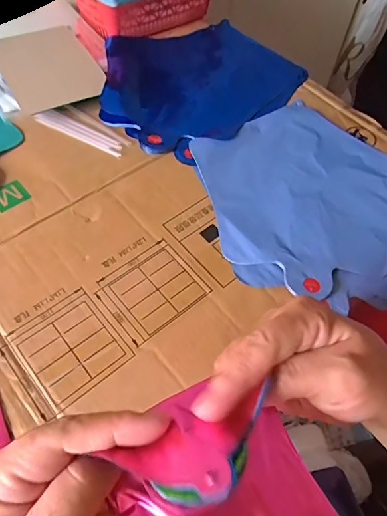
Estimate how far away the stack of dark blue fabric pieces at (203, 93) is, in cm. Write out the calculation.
Edges: (99, 109), (307, 77)
True span ≈ 27.0 cm
Span in pixels = √((307 - 99)² + (109 - 77)²) = 210 px
Focal length ≈ 410 px
Distance = focal length × true span / span in pixels = 410 × 27.0 / 210 = 52.7 cm
